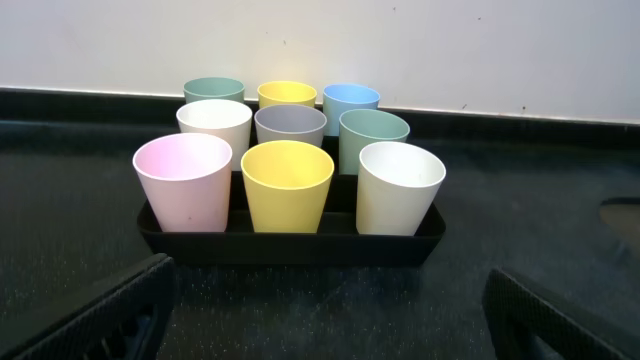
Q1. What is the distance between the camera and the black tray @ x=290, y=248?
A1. 0.267m

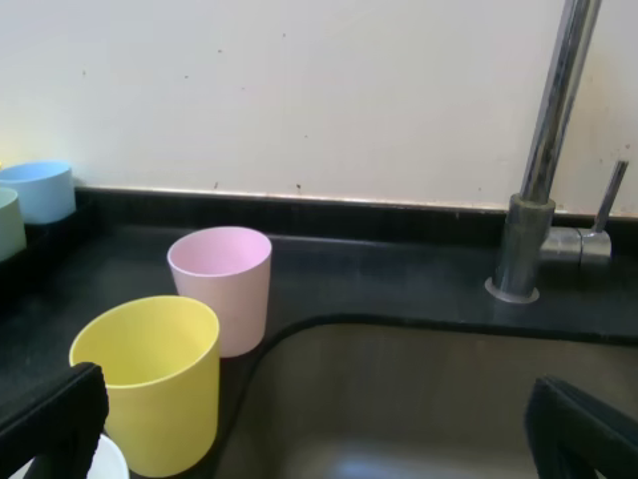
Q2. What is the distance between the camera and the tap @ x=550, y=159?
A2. 0.343m

